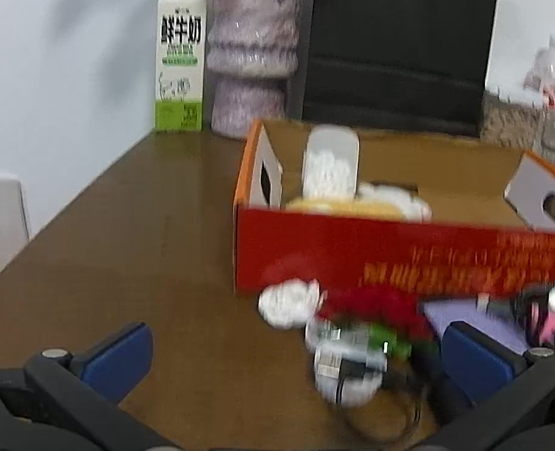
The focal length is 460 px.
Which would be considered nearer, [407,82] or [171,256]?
[171,256]

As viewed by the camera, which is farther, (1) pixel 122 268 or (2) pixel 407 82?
(2) pixel 407 82

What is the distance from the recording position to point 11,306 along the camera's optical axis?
0.287 metres

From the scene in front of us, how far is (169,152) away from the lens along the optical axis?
589mm

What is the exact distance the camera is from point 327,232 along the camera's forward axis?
0.294 metres

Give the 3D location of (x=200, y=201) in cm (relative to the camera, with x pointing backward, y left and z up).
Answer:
(-46.3, 7.9, 2.5)

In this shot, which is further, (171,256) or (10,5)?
(10,5)

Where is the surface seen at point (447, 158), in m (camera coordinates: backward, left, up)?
(-0.504, -0.198, 0.077)

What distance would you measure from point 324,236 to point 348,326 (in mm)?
68

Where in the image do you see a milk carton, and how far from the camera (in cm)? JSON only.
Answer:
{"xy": [180, 61], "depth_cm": 62.7}

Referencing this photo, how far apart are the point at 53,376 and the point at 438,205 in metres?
0.473

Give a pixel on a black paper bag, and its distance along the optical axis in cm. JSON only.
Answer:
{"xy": [403, 31], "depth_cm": 56.8}

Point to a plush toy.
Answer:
(366, 206)

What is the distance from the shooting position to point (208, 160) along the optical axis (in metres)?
0.569

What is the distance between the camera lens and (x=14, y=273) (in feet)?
1.053

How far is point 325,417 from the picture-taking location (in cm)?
23.1

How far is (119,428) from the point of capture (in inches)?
2.67

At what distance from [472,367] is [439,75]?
0.561 metres

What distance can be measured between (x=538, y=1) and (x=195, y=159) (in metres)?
0.618

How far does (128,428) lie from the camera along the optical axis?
0.223ft
